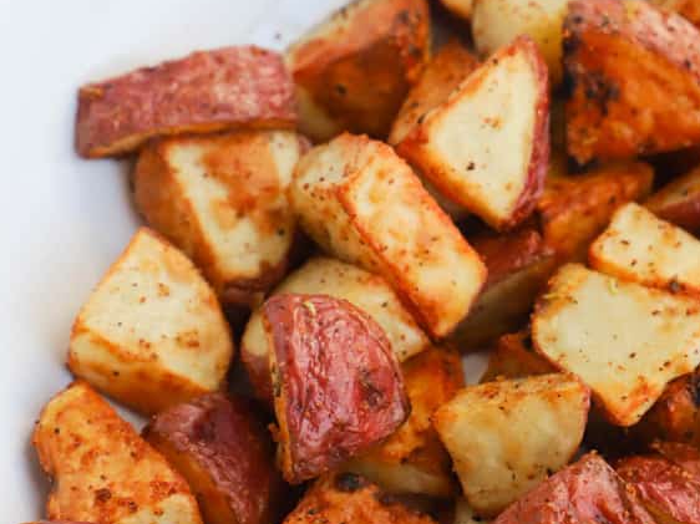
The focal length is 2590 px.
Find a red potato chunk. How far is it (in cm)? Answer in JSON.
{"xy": [186, 100], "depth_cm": 44.5}
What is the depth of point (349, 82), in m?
0.463
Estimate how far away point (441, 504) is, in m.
0.432
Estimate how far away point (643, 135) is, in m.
0.448
